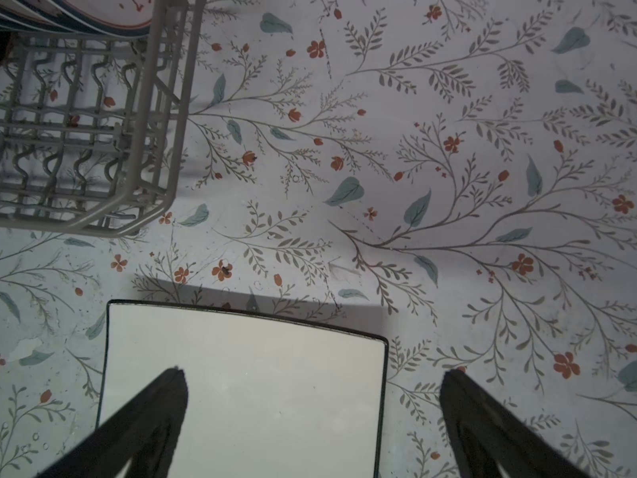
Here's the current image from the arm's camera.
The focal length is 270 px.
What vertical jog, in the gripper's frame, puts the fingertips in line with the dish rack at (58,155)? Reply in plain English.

The gripper's vertical error to the dish rack at (58,155), expressed in its own frame, is 39 mm up.

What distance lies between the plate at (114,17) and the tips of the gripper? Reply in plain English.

Measured from the fingertips, the plate at (114,17) is 278 mm away.

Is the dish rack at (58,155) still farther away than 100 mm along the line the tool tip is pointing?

yep

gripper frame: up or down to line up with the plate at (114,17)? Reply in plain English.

In the gripper frame, pointing straight at the plate at (114,17) requires the gripper to move up.

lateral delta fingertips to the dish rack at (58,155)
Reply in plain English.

With respect to the gripper tips, the lateral displacement of the dish rack at (58,155) is 223 mm left.

